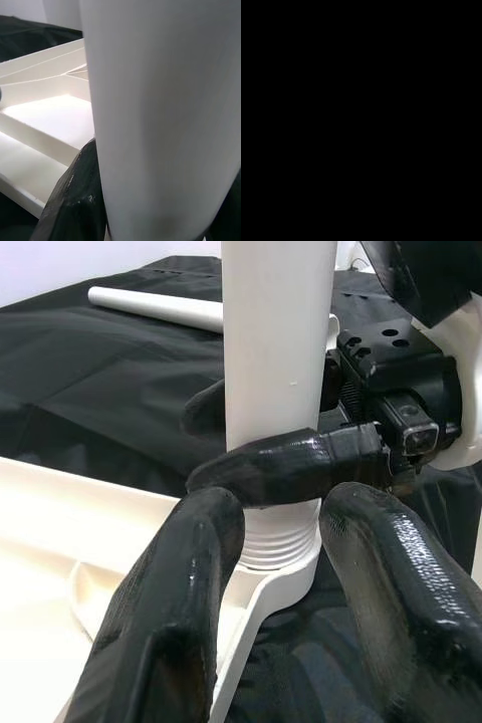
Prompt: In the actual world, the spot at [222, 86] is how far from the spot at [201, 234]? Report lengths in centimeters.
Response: 4.6 cm

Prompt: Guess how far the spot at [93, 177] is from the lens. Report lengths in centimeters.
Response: 6.1 cm

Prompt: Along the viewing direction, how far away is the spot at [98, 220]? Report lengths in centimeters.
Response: 6.1 cm

